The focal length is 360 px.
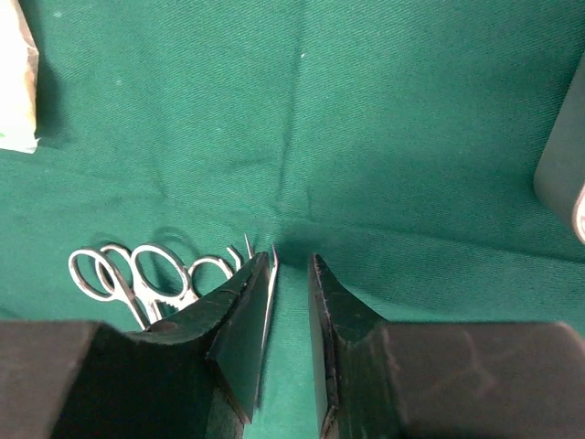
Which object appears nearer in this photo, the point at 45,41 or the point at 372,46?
the point at 372,46

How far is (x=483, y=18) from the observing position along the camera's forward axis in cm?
10.5

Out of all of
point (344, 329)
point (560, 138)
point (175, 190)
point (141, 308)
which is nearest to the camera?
point (344, 329)

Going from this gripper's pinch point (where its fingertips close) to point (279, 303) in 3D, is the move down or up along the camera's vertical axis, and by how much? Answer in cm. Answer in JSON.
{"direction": "down", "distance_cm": 2.2}

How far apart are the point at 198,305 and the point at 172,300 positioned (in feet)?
0.301

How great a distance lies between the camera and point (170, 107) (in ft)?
0.455

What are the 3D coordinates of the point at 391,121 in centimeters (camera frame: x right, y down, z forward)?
(3.2, -3.3, 12.2)

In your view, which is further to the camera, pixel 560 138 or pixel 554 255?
pixel 554 255

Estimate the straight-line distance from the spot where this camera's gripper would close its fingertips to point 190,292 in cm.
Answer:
5.6

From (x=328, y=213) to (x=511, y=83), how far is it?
7.5 cm

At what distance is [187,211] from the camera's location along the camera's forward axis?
6.20 inches

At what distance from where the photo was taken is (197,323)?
7.9cm

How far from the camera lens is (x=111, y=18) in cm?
12.9

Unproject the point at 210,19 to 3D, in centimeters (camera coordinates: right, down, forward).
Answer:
(-3.0, -6.8, 12.2)

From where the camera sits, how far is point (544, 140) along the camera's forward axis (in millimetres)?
115

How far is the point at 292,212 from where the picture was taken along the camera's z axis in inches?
5.74

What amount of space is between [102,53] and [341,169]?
0.101 meters

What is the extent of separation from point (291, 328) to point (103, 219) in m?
0.104

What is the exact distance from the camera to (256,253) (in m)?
0.146

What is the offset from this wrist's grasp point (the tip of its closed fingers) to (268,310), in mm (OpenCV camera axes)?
(-9, 25, 19)

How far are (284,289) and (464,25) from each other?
121 mm

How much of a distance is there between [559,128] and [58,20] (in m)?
0.179

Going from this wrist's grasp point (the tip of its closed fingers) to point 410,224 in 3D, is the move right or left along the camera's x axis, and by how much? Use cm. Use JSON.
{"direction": "right", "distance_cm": 4.8}

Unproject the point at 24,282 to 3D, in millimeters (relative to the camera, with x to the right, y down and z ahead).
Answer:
(-159, 37, 205)

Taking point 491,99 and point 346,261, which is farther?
point 346,261

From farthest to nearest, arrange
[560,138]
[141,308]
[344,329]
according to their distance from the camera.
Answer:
[141,308] → [560,138] → [344,329]

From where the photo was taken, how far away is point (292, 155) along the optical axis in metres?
0.136
